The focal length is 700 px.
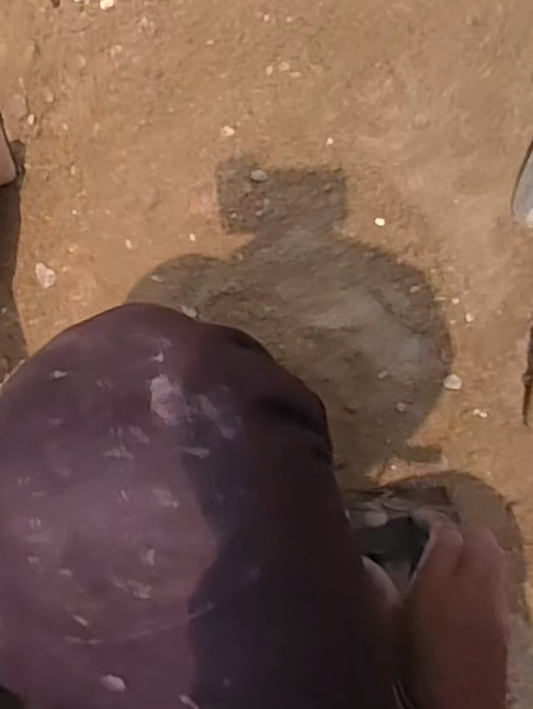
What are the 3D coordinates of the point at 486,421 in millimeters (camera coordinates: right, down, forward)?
(178, 52, 621)

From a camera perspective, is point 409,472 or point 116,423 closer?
point 116,423

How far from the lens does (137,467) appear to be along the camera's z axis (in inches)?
7.87

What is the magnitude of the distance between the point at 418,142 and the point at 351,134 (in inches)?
1.99

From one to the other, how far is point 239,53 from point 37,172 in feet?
0.602

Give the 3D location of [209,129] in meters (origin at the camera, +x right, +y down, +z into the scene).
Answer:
(-0.047, -0.179, 0.541)

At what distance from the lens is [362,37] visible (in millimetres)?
528

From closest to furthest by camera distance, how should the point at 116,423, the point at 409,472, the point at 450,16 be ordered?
the point at 116,423
the point at 450,16
the point at 409,472

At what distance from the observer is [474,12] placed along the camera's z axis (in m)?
0.539

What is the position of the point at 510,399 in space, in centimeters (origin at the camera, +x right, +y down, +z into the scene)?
(19.7, 3.4, 62.2)

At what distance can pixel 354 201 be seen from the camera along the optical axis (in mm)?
568

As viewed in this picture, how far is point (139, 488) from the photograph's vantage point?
19.9 centimetres

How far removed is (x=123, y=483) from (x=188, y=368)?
0.043 metres

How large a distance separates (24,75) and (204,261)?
0.202m

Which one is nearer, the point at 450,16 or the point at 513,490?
the point at 450,16

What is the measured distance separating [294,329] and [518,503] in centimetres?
24.7

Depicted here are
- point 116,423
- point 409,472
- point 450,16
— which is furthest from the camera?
point 409,472

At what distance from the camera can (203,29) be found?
52.5 centimetres

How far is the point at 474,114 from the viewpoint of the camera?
21.59 inches

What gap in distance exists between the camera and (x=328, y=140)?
21.70 inches

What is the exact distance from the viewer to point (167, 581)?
20.4cm

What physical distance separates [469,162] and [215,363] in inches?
15.49
